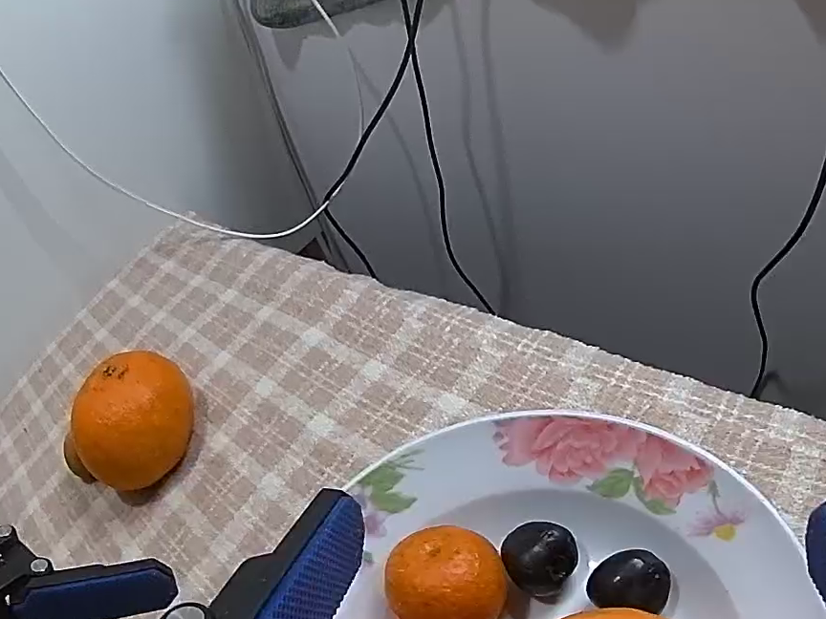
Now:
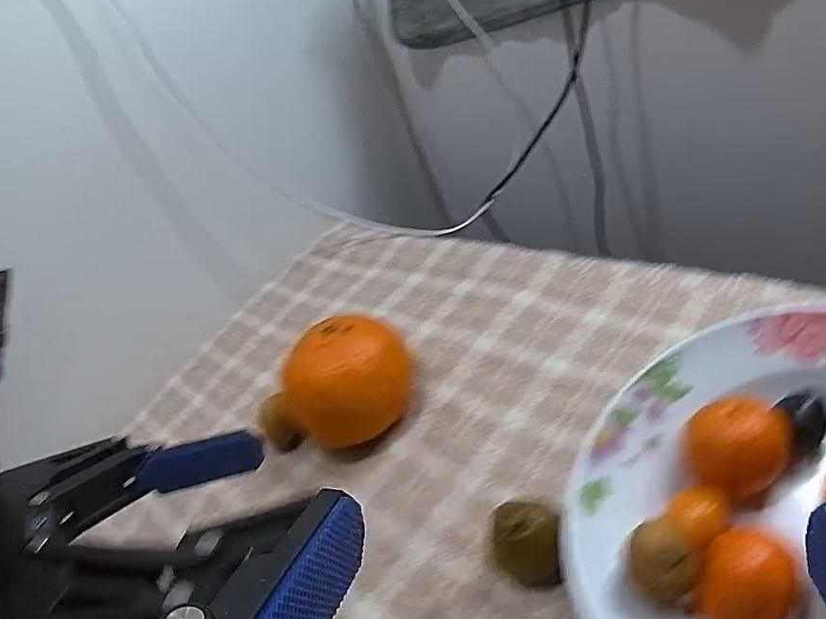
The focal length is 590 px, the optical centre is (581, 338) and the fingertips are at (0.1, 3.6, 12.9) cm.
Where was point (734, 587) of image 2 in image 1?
out of view
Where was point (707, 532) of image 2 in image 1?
out of view
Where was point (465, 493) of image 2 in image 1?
[217, 559]
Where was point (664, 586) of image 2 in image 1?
out of view
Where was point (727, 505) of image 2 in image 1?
out of view
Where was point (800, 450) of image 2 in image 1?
[531, 594]
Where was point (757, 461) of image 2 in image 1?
[454, 616]
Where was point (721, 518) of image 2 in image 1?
out of view
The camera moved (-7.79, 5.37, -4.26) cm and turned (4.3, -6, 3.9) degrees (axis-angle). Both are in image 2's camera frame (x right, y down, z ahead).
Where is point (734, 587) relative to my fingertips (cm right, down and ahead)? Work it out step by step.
Match in image 1: out of view, so can't triangulate
Depth ≈ 16.2 cm
Right of the camera ≈ 4.6 cm
Down from the camera ≈ 7.5 cm
Offset = (right, down, depth) - fingertips = (4.6, 7.5, 16.2) - (0.1, 3.6, 12.9) = (4.5, 3.9, 3.3) cm
Between the fingers? no
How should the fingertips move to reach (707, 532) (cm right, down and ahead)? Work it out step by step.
Match in image 1: out of view, so can't triangulate
Depth ≈ 18.9 cm
Right of the camera ≈ 4.3 cm
Down from the camera ≈ 6.6 cm
Offset = (right, down, depth) - fingertips = (4.3, 6.6, 18.9) - (0.1, 3.6, 12.9) = (4.2, 3.0, 6.0) cm
Between the fingers? no
